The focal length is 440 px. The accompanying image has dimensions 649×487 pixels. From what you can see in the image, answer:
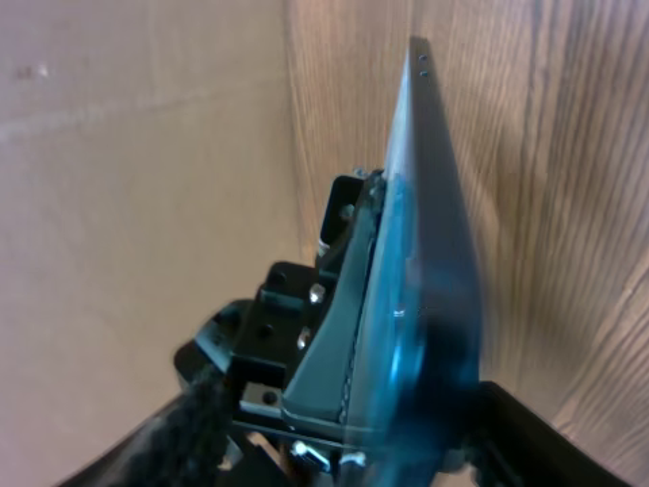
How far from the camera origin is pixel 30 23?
1.057 ft

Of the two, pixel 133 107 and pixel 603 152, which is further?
pixel 133 107

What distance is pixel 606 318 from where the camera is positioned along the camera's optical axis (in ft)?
1.018

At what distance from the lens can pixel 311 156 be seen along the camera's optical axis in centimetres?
50.6

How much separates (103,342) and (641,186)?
50.8 centimetres

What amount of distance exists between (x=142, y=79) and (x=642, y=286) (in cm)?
42.1

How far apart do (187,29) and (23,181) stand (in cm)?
18.4

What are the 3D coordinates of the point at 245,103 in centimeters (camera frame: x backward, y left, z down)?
(-46.1, 8.1, -14.5)

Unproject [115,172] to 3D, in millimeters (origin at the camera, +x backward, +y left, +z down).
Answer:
(-409, 187, -64)

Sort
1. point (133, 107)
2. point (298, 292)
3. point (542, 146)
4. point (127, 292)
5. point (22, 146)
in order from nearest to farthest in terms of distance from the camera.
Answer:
point (298, 292), point (542, 146), point (22, 146), point (133, 107), point (127, 292)

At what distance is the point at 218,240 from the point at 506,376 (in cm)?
34.5

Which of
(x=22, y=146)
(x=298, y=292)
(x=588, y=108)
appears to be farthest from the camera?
(x=22, y=146)

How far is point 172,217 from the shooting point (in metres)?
0.469

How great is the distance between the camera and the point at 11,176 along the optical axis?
0.359 meters

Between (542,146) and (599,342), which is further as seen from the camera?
(599,342)

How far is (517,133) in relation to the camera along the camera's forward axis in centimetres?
30.3

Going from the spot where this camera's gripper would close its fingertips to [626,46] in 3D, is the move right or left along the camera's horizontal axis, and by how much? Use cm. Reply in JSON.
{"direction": "right", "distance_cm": 16.3}

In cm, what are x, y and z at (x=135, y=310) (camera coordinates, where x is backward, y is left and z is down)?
(-49.2, 20.3, 7.3)

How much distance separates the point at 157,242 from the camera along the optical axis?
47.1cm

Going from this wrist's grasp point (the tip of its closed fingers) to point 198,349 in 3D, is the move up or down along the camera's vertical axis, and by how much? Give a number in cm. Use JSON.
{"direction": "down", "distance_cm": 3.0}

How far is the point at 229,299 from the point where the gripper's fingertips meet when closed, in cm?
50.2

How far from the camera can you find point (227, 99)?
447 mm

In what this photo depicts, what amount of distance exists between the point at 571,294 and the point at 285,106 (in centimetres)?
34.7

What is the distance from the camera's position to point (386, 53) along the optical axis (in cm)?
36.3

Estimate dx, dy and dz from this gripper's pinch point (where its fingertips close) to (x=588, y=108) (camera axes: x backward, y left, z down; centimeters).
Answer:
(-16.6, -15.8, -11.9)

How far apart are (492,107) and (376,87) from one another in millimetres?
115

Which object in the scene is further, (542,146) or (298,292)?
(542,146)
